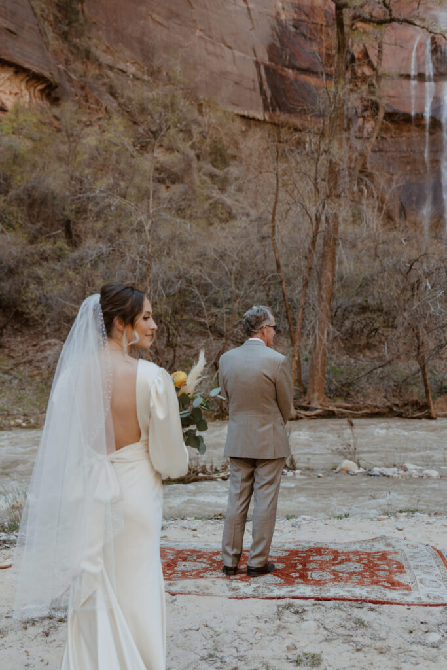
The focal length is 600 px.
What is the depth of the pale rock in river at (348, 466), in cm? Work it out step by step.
Opposite edges: (335, 469), (358, 470)
Real size ≈ 37.4 cm
Apparent size = √((358 - 335)² + (470 - 469)²) = 23 px
Depth = focal length · real size / apparent size = 600 · 37.4 / 23 = 975.7 cm
